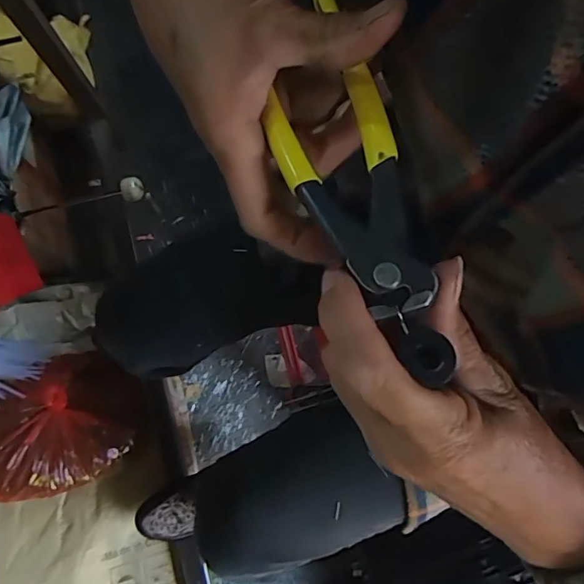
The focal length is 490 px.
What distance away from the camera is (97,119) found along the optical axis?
1.004 m

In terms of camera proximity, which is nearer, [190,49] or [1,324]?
[190,49]

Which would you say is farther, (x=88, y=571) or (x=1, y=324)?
(x=1, y=324)

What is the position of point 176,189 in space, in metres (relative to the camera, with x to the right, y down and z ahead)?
(-0.269, -0.238, 1.106)

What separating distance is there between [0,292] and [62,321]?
0.355m

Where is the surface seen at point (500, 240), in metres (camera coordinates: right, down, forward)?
(0.102, -0.025, 0.244)

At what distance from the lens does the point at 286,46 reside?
0.576 ft

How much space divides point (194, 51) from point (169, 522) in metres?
0.794

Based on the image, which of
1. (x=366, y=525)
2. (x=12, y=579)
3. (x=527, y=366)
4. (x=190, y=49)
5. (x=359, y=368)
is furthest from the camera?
(x=12, y=579)

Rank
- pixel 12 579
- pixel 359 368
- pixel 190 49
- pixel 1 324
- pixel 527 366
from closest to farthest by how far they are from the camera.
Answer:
pixel 359 368, pixel 190 49, pixel 527 366, pixel 12 579, pixel 1 324

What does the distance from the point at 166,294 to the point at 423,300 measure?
1.101 ft

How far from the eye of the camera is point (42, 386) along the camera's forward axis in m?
0.869

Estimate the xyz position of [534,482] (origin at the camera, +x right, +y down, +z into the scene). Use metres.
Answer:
(0.087, 0.068, 0.184)

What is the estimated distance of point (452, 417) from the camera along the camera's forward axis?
163mm

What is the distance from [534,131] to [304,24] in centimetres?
9.7

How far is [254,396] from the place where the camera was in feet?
3.360

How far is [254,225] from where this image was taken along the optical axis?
204mm

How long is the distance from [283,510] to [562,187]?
1.292 feet

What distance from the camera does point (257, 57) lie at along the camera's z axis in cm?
17.9

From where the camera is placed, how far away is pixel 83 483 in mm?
862

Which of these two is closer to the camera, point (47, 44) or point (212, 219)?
point (212, 219)

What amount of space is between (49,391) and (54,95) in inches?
23.05

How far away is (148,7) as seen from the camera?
0.186 metres
